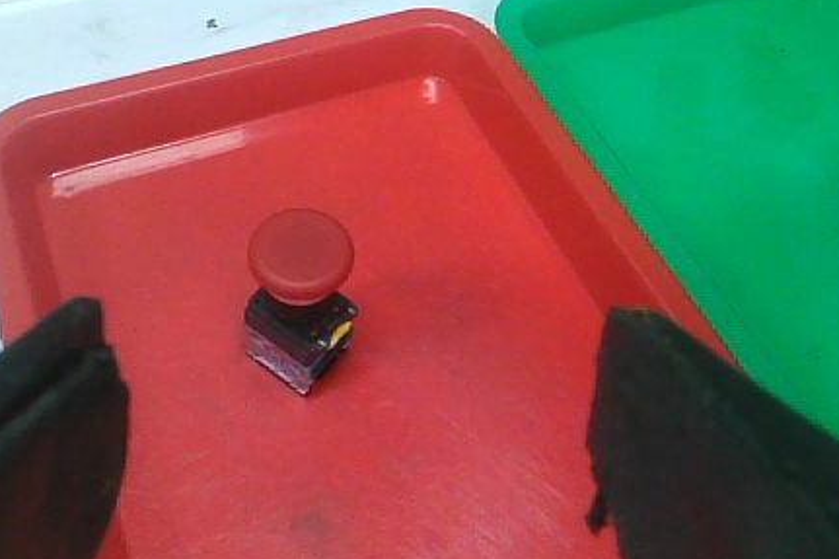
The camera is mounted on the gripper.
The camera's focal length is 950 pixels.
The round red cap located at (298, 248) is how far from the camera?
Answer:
34.0 centimeters
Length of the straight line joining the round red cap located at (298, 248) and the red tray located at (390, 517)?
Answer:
10.7 centimeters
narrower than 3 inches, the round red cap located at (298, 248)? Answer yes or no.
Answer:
Yes
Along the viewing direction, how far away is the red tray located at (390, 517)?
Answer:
35.5 centimeters
